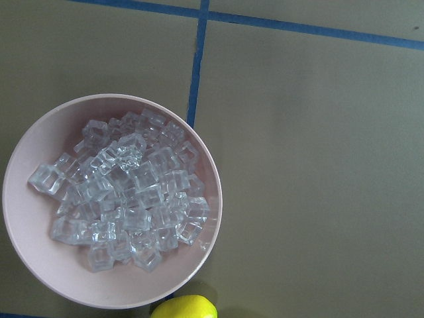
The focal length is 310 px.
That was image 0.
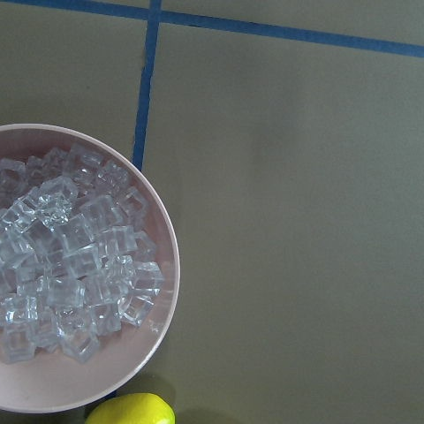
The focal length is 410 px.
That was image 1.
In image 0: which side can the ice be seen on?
left

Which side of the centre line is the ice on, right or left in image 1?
left

